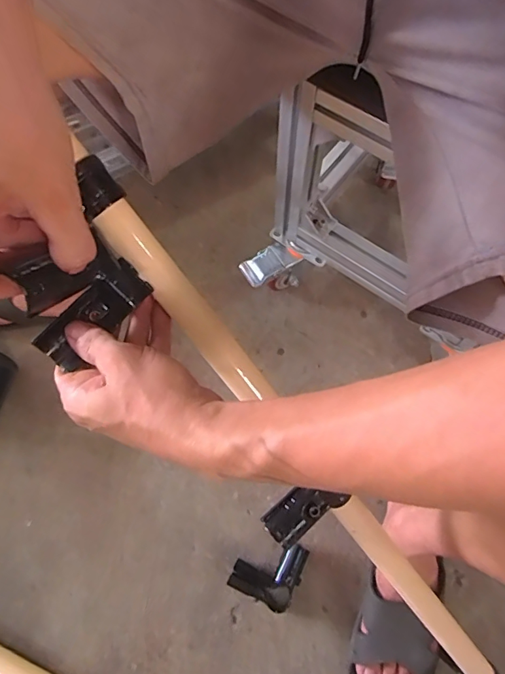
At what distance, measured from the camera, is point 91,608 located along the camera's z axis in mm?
593

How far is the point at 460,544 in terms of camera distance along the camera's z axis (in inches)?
15.42

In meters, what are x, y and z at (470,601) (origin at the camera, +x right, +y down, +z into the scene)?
(0.275, 0.333, 0.585)

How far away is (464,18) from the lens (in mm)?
270

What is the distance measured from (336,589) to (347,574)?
22 millimetres

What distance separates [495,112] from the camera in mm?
268

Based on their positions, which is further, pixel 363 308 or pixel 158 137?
pixel 363 308

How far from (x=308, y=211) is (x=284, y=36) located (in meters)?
0.29

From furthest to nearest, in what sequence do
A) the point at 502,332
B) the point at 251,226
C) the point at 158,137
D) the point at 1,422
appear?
the point at 251,226 → the point at 1,422 → the point at 158,137 → the point at 502,332

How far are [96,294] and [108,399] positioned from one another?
0.09 metres

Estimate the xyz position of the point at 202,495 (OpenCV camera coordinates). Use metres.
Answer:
(-0.069, 0.220, 0.644)

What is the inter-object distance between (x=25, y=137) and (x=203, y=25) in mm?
183

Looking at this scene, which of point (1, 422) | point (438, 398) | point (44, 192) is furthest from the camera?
point (1, 422)

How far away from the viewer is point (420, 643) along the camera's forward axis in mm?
536

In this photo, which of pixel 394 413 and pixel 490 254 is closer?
pixel 394 413

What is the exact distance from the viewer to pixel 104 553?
62.0 cm

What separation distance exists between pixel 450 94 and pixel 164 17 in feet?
0.65

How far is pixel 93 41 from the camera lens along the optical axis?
1.076 ft

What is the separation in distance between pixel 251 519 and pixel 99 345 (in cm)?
44.4

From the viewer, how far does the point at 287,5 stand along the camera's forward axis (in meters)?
0.30

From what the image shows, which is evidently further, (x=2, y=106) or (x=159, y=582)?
(x=159, y=582)

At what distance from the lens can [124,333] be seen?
1.094ft

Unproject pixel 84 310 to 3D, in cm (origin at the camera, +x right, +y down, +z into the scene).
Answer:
(-11.5, -1.8, 31.8)
